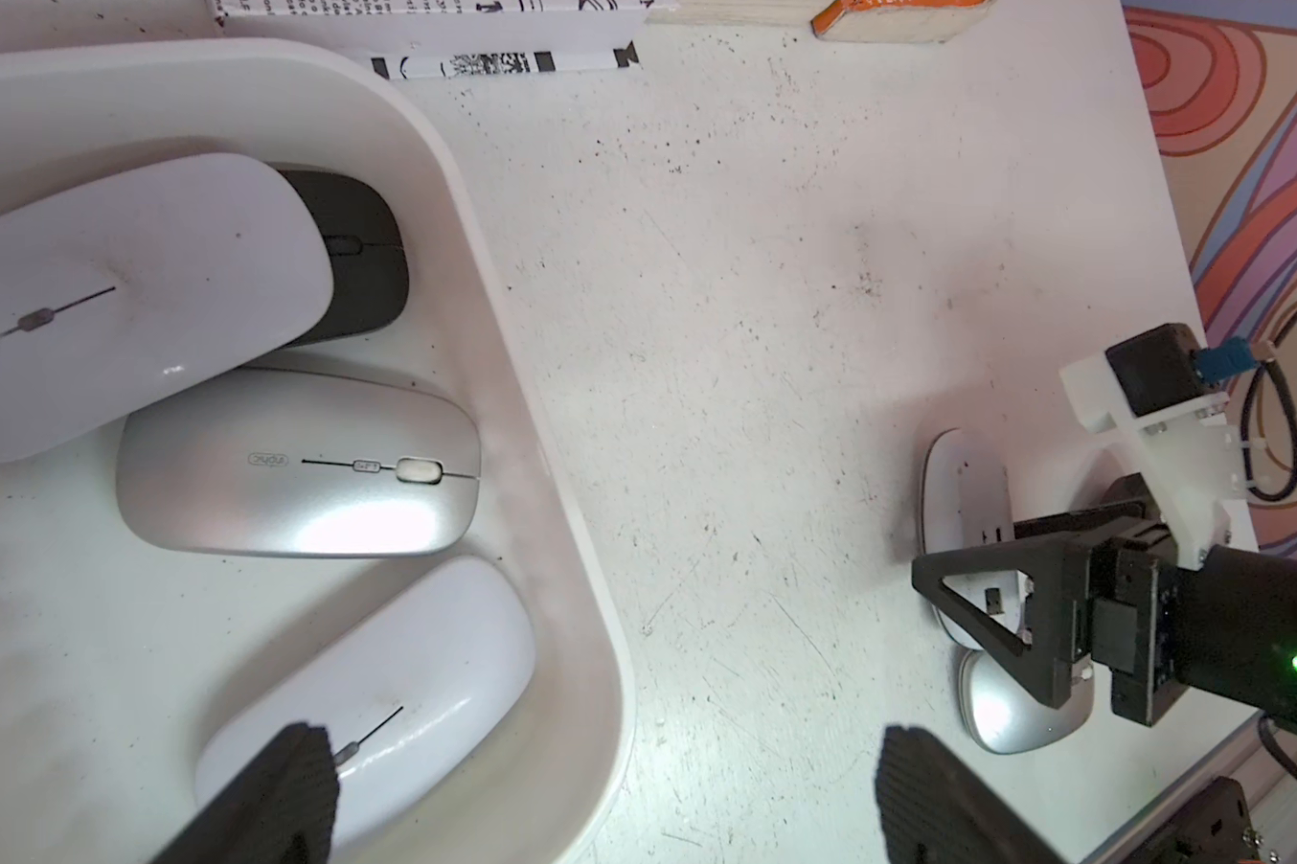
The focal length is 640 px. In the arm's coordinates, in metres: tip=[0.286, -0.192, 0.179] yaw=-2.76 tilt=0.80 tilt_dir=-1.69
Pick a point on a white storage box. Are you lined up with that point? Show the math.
White storage box: at (46, 656)
Where the gripper would land if lowered vertically: (441, 641)
Offset right in the image ≈ -0.112 m
Offset up in the image ≈ 0.000 m
Image right, in the arm's axes = (cos(yaw), sin(yaw)) = (cos(-2.76), sin(-2.76)) = (-0.928, -0.372)
Image up, in the arm's axes = (-sin(yaw), cos(yaw)) = (0.372, -0.928)
Move = offset right × image right + offset up × image up = -0.112 × (-0.928, -0.372) + 0.000 × (0.372, -0.928) = (0.104, 0.042) m
New position = tip + move = (0.286, -0.192) + (0.104, 0.042) = (0.390, -0.150) m
Distance to move = √(0.104² + 0.042²) = 0.112 m
Lined up (within 0.02 m)? 0.112 ≥ 0.02, so no
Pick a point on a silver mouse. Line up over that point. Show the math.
Silver mouse: at (276, 461)
Where the gripper would land if lowered vertically: (441, 641)
Offset right in the image ≈ -0.056 m
Offset up in the image ≈ 0.055 m
Image right, in the arm's axes = (cos(yaw), sin(yaw)) = (cos(-2.76), sin(-2.76)) = (-0.928, -0.372)
Image up, in the arm's axes = (-sin(yaw), cos(yaw)) = (0.372, -0.928)
Move = offset right × image right + offset up × image up = -0.056 × (-0.928, -0.372) + 0.055 × (0.372, -0.928) = (0.072, -0.030) m
New position = tip + move = (0.286, -0.192) + (0.072, -0.030) = (0.358, -0.222) m
Distance to move = √(0.072² + (-0.030)²) = 0.078 m
Lined up to begin with (within 0.02 m)? 0.078 ≥ 0.02, so no
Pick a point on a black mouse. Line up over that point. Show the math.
Black mouse: at (347, 205)
Where the gripper would land if lowered vertically: (441, 641)
Offset right in the image ≈ -0.042 m
Offset up in the image ≈ 0.142 m
Image right, in the arm's axes = (cos(yaw), sin(yaw)) = (cos(-2.76), sin(-2.76)) = (-0.928, -0.372)
Image up, in the arm's axes = (-sin(yaw), cos(yaw)) = (0.372, -0.928)
Move = offset right × image right + offset up × image up = -0.042 × (-0.928, -0.372) + 0.142 × (0.372, -0.928) = (0.092, -0.116) m
New position = tip + move = (0.286, -0.192) + (0.092, -0.116) = (0.378, -0.308) m
Distance to move = √(0.092² + (-0.116)²) = 0.148 m
Lined up to begin with (within 0.02 m)? 0.148 ≥ 0.02, so no
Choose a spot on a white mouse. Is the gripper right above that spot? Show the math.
White mouse: at (123, 288)
Where the gripper would land if lowered vertically: (441, 641)
Offset right in the image ≈ -0.098 m
Offset up in the image ≈ 0.096 m
Image right, in the arm's axes = (cos(yaw), sin(yaw)) = (cos(-2.76), sin(-2.76)) = (-0.928, -0.372)
Image up, in the arm's axes = (-sin(yaw), cos(yaw)) = (0.372, -0.928)
Move = offset right × image right + offset up × image up = -0.098 × (-0.928, -0.372) + 0.096 × (0.372, -0.928) = (0.127, -0.053) m
New position = tip + move = (0.286, -0.192) + (0.127, -0.053) = (0.413, -0.245) m
Distance to move = √(0.127² + (-0.053)²) = 0.138 m
Lined up (within 0.02 m)? 0.138 ≥ 0.02, so no
